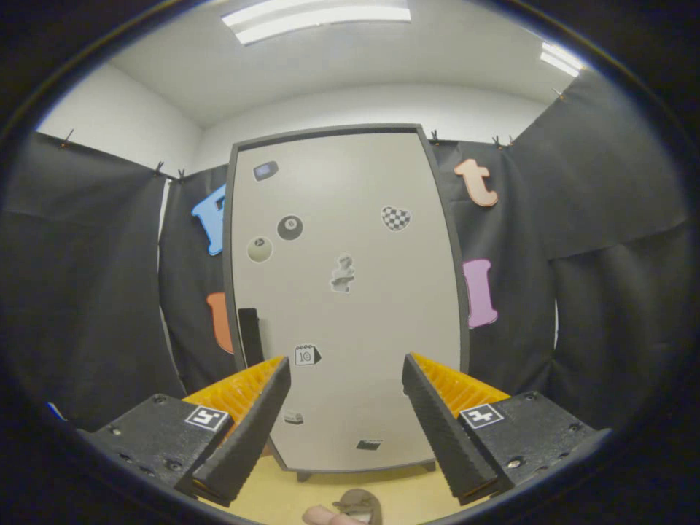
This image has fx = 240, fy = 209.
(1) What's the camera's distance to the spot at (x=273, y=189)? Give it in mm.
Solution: 394 mm
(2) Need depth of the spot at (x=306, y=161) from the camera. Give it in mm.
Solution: 402 mm
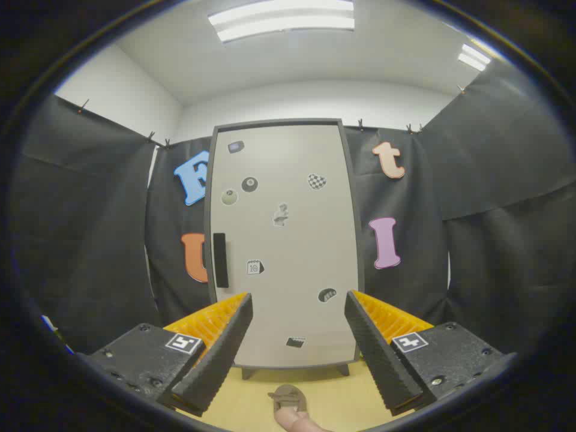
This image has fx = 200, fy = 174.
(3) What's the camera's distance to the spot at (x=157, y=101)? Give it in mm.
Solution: 1610 mm
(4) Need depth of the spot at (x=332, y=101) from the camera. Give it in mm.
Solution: 1759 mm
